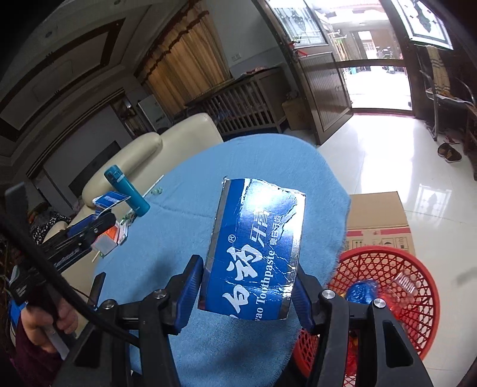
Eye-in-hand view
<question>Which side of the image has the red basket located at (376, 262) in it, left or right?</question>
<answer>right</answer>
<question>If a marble started at the red basket located at (376, 262) and rolled straight toward the left edge of the photo, would it cross the photo's centre line?</question>
<answer>yes</answer>
